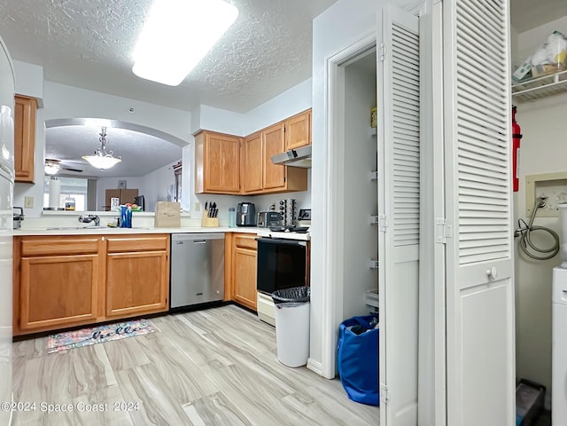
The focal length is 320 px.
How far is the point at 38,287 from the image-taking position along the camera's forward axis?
8.52 ft

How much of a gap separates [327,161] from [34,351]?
8.29 ft

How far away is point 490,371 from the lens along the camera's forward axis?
131 cm

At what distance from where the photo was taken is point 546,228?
1.81 metres

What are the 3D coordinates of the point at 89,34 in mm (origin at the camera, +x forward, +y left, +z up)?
(2352, 1442, 1324)

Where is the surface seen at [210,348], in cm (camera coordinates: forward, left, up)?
(238, 55, -101)

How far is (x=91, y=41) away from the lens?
245 centimetres

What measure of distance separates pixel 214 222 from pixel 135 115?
154 centimetres

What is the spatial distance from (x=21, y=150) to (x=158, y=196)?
5.16m

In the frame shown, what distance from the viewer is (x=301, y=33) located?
2.37 meters

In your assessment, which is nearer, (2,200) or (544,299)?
(2,200)

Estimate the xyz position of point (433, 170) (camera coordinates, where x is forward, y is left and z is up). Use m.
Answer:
(1.35, -0.64, 0.18)

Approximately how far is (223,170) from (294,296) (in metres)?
2.11

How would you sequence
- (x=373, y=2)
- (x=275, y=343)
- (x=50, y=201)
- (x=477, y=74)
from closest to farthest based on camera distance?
(x=477, y=74) → (x=373, y=2) → (x=275, y=343) → (x=50, y=201)

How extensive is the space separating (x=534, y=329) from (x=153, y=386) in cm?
226

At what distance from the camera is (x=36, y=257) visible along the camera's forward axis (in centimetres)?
258

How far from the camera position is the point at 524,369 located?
6.28 ft

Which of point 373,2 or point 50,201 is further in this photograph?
point 50,201

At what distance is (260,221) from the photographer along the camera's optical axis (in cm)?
411

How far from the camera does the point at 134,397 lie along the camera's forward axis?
5.69 feet

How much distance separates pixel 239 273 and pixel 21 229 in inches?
77.6

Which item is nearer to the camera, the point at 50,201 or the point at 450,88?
the point at 450,88

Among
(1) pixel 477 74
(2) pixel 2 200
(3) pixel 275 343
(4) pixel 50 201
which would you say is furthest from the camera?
(4) pixel 50 201
